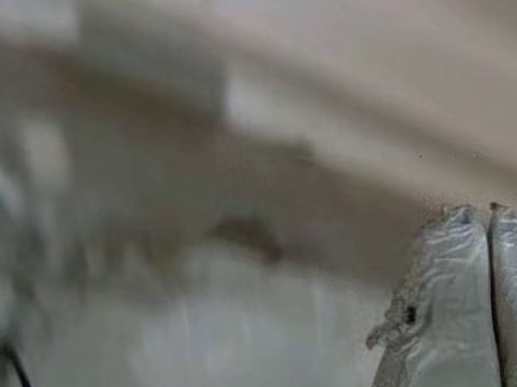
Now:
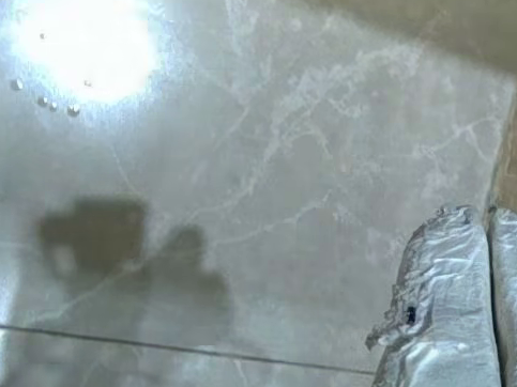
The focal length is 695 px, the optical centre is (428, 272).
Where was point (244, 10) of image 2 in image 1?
out of view
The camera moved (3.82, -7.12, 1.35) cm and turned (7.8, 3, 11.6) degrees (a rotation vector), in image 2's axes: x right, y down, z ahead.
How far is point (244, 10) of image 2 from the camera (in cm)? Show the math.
Match in image 1: out of view, so can't triangulate
Estimated depth: about 59.4 cm
